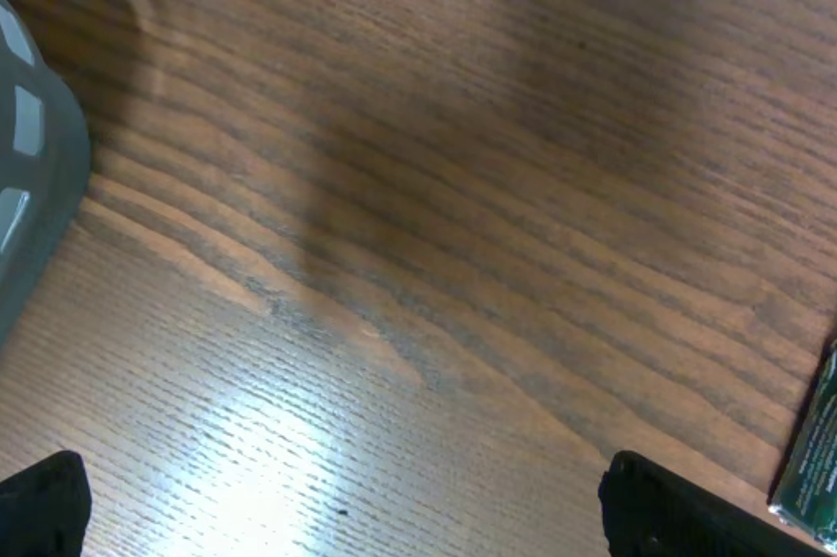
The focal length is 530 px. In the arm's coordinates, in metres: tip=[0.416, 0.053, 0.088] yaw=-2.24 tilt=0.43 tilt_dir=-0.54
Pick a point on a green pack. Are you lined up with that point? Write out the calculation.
Green pack: at (826, 451)
Where the gripper would land: (355, 381)
Offset right in the picture ≈ 0.155 m
Offset up in the picture ≈ -0.018 m
Picture right, in the arm's axes = (cos(yaw), sin(yaw)) = (cos(-2.24), sin(-2.24)) = (-0.620, -0.784)
Picture up, in the arm's axes = (-sin(yaw), cos(yaw)) = (0.784, -0.620)
Move = offset right × picture right + offset up × picture up = 0.155 × (-0.620, -0.784) + (-0.018) × (0.784, -0.620) = (-0.110, -0.110) m
Target = tip + move = (0.416, 0.053) + (-0.110, -0.110) = (0.306, -0.057) m
Distance to move = √((-0.110)² + (-0.110)²) = 0.156 m
Lined up (within 0.02 m)? 0.156 ≥ 0.02, so no
